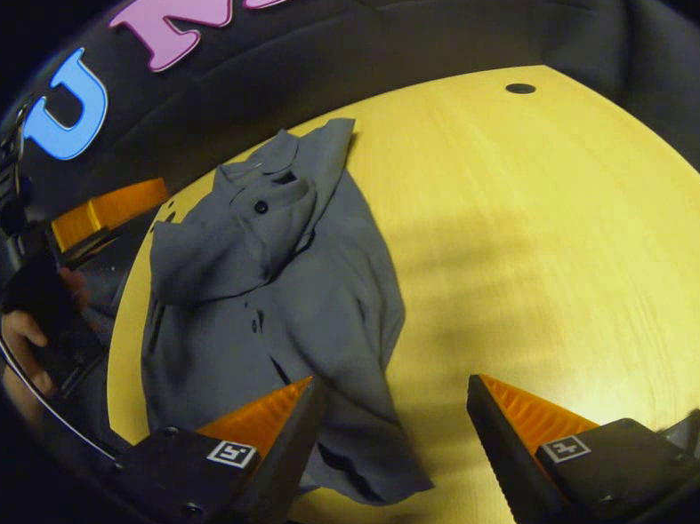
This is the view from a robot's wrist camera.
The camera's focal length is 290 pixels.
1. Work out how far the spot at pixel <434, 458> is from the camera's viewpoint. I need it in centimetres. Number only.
14.6
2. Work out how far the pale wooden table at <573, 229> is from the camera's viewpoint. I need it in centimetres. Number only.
18.8
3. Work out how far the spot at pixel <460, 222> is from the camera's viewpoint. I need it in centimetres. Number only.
24.8
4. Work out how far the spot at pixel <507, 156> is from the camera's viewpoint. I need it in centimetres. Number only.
26.7
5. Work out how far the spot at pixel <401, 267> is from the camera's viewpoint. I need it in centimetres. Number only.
24.9
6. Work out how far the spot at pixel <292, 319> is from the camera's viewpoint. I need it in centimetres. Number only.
24.9
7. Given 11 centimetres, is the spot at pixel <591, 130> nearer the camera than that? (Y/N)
N
